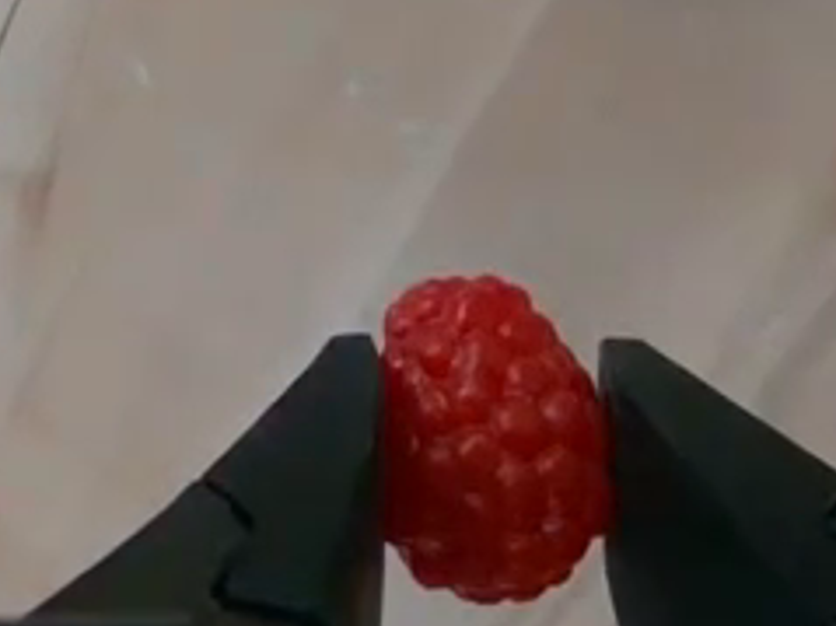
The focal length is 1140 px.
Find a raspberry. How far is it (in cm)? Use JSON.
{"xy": [494, 424], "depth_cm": 9.3}
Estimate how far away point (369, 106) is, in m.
0.17
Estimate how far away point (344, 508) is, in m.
0.07
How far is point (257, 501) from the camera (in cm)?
7.2
